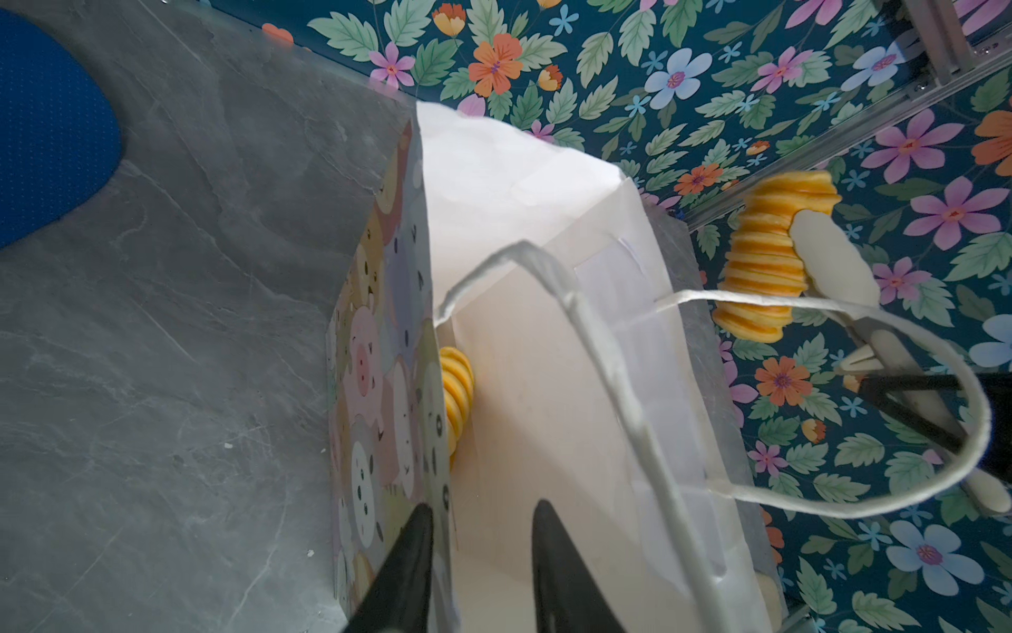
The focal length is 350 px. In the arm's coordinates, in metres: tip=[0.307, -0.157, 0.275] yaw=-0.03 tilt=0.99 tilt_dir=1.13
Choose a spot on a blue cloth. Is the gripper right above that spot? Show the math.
Blue cloth: at (75, 124)
Where the gripper would land: (378, 507)
Gap right in the picture ≈ -0.222 m
Gap up in the picture ≈ 0.248 m
Picture right, in the arm's axes = (cos(yaw), sin(yaw)) = (cos(-0.03), sin(-0.03)) = (1.000, -0.030)
Picture up, in the arm's axes = (-sin(yaw), cos(yaw)) = (0.030, 1.000)
Move = gap right × picture right + gap up × picture up = -0.222 × (1.000, -0.030) + 0.248 × (0.030, 1.000) = (-0.215, 0.255) m
Goal = tip + move = (0.307, -0.157) + (-0.215, 0.255) = (0.092, 0.098) m
Length of the move = √((-0.215)² + 0.255²) = 0.334 m
Lined up (within 0.02 m)? 0.334 ≥ 0.02, so no
